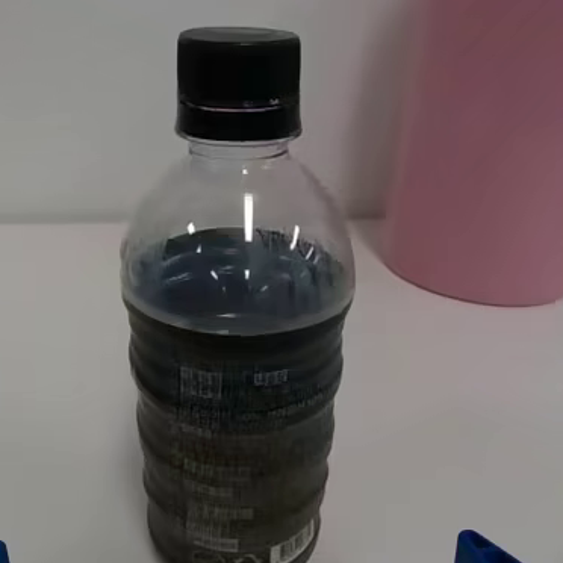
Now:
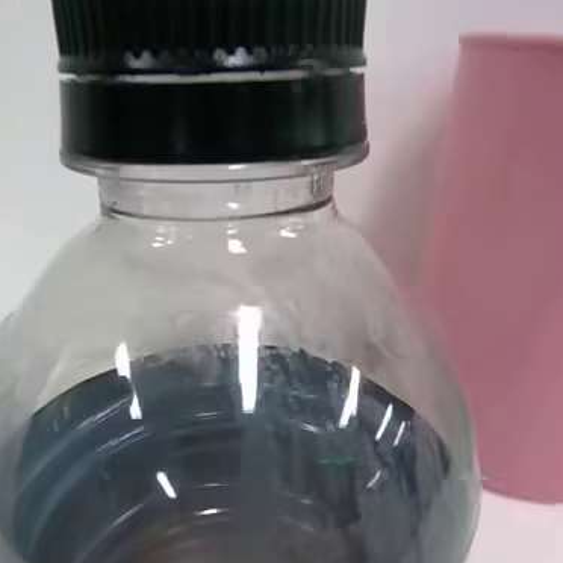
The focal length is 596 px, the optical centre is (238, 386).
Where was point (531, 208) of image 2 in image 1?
[486, 48]
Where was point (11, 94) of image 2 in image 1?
out of view
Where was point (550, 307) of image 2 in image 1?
[501, 134]
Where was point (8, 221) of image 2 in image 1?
[49, 99]
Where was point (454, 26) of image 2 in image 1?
out of view
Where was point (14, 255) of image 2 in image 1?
[55, 130]
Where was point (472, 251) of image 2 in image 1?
[441, 93]
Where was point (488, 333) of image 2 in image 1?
[454, 162]
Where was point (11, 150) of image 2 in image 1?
[50, 32]
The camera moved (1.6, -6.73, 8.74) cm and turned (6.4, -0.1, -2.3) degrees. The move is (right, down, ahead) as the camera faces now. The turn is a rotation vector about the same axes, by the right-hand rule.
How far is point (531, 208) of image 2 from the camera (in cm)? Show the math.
Match in image 1: (486, 48)
Lens distortion: small
Without the rotation = (486, 48) rotated by (-6.4, 0.1, 2.3) degrees = (485, 140)
Disparity in y = 140 - 208 = -68 px
Pixels from centre = 140 - 386 = -246 px
Depth = (focal length * move down - pixels from centre * move ahead) / disparity = (596 * (-6.73) - (-246) * 8.74) / (-68) = (-4011.08 - (-2150.04)) / (-68) = -1861.04 / (-68) = 27.4 cm
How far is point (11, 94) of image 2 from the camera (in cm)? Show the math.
Match in image 1: out of view, so can't triangulate
Depth ≈ 36.3 cm
